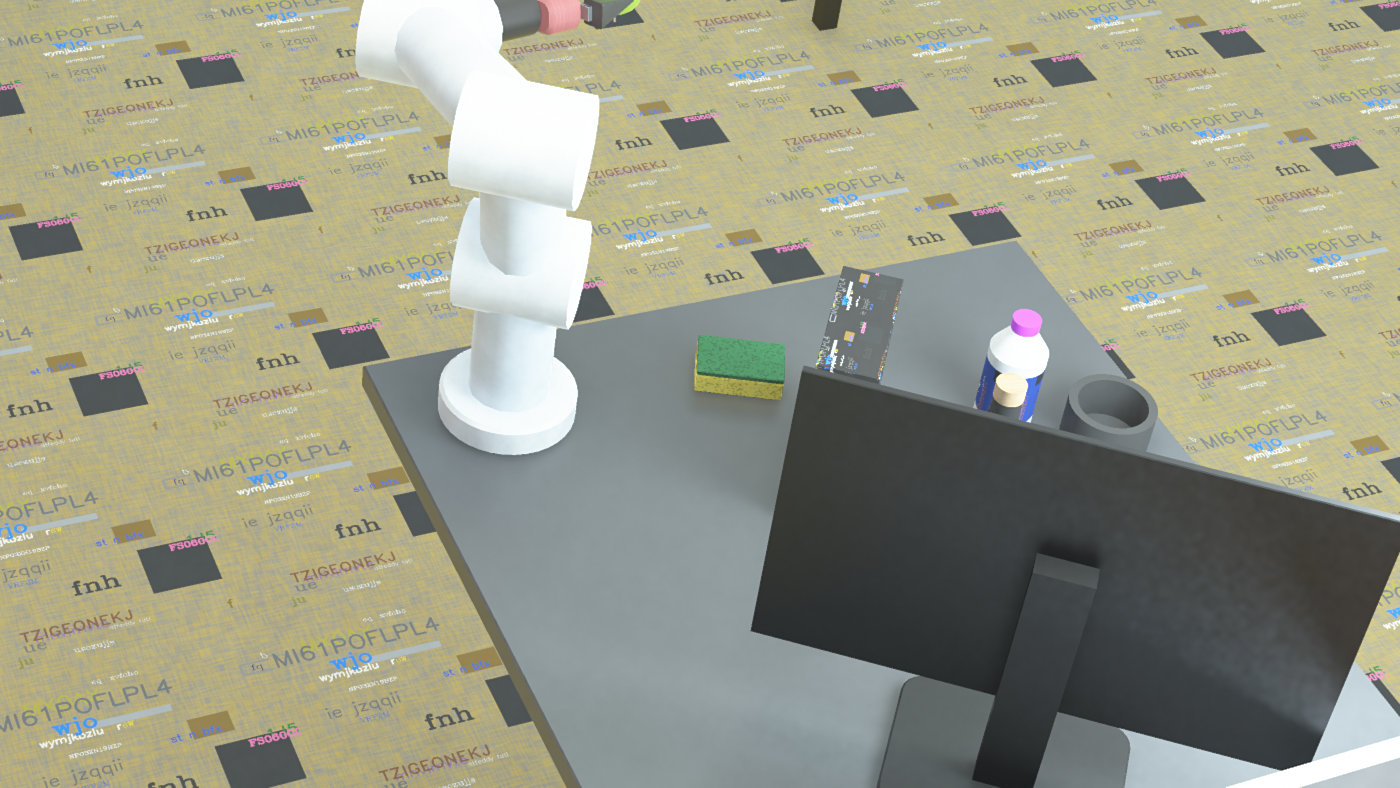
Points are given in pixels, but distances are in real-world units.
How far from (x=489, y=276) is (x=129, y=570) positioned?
1378 mm

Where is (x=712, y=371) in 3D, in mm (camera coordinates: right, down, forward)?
(13, -23, 2768)

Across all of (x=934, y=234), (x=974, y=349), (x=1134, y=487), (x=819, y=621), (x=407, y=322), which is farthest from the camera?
(x=934, y=234)

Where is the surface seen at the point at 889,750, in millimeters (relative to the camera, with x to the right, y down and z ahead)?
(174, 327, 2430)

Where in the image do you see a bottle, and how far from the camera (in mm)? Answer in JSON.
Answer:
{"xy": [1017, 358], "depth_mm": 2731}

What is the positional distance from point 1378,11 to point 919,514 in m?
3.358

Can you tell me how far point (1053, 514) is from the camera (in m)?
2.227

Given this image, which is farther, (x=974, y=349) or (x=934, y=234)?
(x=934, y=234)

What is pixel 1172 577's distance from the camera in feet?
7.349

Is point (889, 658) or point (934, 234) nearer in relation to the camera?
point (889, 658)

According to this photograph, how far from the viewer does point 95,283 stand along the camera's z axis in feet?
13.743

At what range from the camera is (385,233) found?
4.373 m

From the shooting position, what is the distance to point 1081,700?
7.731ft

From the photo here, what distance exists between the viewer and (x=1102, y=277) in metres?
4.524

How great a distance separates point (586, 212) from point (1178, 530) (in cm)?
238.9

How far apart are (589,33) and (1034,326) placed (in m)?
2.312

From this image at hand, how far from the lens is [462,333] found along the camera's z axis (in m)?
4.208

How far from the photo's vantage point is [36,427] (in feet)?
12.891
